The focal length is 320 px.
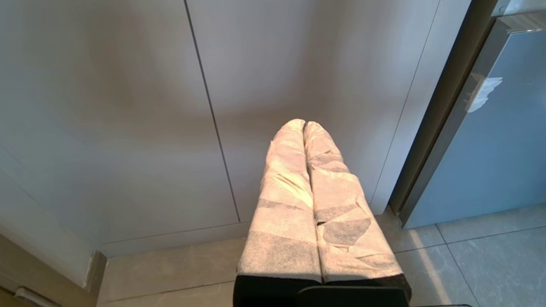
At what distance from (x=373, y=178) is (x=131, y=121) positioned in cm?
71.3

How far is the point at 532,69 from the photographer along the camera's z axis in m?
0.66

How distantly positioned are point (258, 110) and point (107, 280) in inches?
31.27

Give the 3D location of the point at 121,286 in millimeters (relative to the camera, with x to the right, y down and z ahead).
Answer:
(-493, 430, 1052)

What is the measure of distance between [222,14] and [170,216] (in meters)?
0.64

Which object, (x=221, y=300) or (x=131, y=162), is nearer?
(x=131, y=162)

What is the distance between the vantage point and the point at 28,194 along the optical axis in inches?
30.16

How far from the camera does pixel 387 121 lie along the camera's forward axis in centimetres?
82.7

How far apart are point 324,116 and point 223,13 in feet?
1.12

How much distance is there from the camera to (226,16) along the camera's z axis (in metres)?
0.54

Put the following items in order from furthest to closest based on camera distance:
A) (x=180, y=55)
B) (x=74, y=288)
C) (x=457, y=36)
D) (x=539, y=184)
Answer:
(x=539, y=184) → (x=74, y=288) → (x=457, y=36) → (x=180, y=55)

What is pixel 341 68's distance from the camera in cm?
67.2

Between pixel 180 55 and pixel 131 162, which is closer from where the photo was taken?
pixel 180 55

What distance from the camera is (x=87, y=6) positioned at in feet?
1.61

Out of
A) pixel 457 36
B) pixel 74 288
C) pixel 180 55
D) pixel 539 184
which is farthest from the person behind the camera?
pixel 539 184

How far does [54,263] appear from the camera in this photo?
819 millimetres

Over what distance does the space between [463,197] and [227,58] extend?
880 mm

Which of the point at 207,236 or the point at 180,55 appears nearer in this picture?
the point at 180,55

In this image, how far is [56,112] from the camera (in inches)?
24.46

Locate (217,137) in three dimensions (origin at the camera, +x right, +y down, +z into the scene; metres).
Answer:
(-0.133, -0.039, 0.757)

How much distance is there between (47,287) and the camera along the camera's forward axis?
2.550 ft

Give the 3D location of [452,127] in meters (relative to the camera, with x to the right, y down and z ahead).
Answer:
(0.432, -0.064, 0.783)

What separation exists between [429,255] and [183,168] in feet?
2.87
